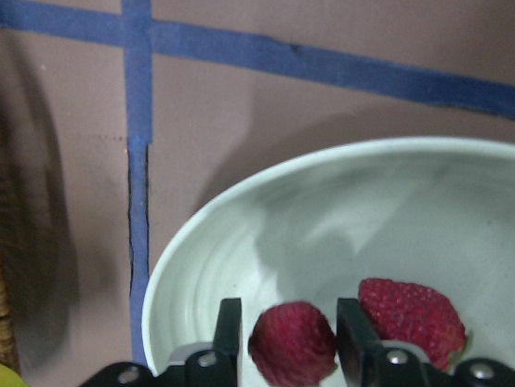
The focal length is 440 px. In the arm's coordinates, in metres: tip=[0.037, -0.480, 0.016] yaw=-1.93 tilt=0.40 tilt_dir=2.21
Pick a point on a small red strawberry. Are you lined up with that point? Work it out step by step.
Small red strawberry: at (292, 343)
Where the gripper would land: (290, 322)
Offset right in the image: about 0.004 m
Offset up in the image: about 0.010 m, ignoring height (the point only appears below the landing spot because of the viewpoint)
Image right, in the arm's axes = (cos(yaw), sin(yaw)) = (cos(-1.93), sin(-1.93)) = (-0.352, -0.936)
Image up, in the arm's axes = (-sin(yaw), cos(yaw)) = (0.936, -0.352)
Move = offset right * image right + offset up * image up = 0.004 * (-0.352, -0.936) + 0.010 * (0.936, -0.352) = (0.008, -0.007) m
New position = tip + move = (0.037, -0.480) + (0.008, -0.007) = (0.045, -0.487) m
Length of the move = sqrt(0.008^2 + (-0.007)^2) = 0.011 m
Lined up (within 0.02 m)? 0.011 < 0.02, so yes
